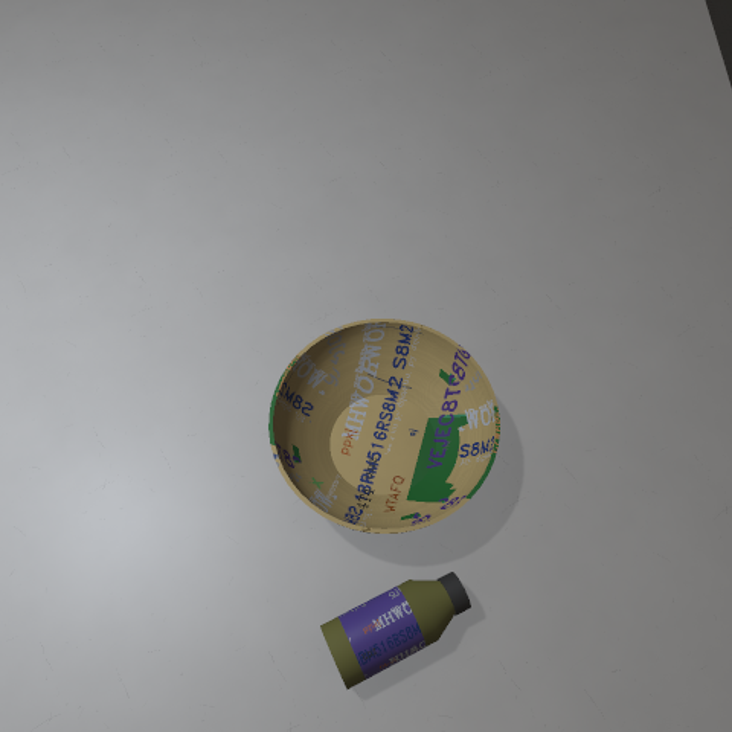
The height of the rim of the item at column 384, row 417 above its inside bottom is 6 centimetres.
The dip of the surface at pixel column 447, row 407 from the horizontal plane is 45°.
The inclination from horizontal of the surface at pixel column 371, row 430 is 0°.
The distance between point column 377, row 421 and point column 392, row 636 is 19 centimetres.
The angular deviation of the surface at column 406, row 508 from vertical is 43°.
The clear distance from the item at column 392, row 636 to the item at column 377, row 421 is 4 centimetres.
